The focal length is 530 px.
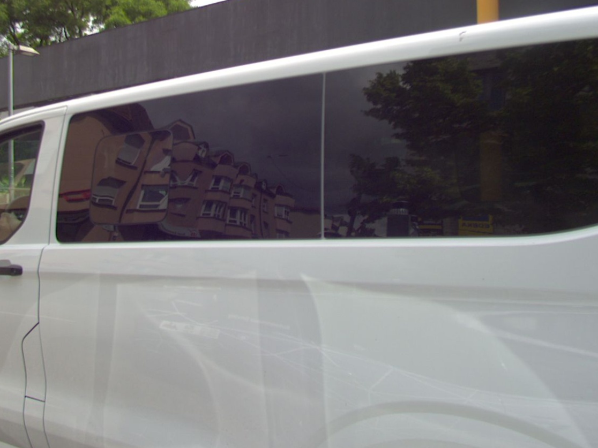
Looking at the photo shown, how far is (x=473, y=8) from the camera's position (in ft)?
5.13

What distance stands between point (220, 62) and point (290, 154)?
356mm

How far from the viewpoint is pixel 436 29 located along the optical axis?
159 centimetres

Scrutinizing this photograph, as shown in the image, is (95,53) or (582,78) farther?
(95,53)

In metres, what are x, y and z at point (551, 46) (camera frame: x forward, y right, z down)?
(1.43, 0.62, -0.43)

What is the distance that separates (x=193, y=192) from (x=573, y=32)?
119 centimetres

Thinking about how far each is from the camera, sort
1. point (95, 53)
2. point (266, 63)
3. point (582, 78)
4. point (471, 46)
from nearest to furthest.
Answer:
point (582, 78), point (471, 46), point (266, 63), point (95, 53)

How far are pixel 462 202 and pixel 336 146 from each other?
0.37 m

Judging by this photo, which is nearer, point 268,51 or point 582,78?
point 582,78

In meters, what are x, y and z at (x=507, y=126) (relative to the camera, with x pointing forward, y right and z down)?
(1.52, 0.55, -0.26)

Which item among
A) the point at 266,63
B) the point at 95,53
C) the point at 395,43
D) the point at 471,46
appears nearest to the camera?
the point at 471,46

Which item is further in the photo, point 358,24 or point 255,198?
point 255,198

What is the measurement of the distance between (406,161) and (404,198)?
0.33 ft

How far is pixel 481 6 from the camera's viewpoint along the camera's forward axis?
1.52m

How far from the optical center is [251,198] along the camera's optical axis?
1756mm

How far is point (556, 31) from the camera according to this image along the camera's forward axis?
56.2 inches

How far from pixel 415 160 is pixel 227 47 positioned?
82 centimetres

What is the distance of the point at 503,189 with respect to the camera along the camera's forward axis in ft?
4.79

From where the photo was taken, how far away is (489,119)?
1.50 meters

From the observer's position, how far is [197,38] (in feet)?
5.83

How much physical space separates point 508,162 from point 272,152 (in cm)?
68

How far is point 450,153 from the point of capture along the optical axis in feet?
4.82

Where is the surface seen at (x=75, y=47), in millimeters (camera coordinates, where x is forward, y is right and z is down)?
(2110, -938, -727)
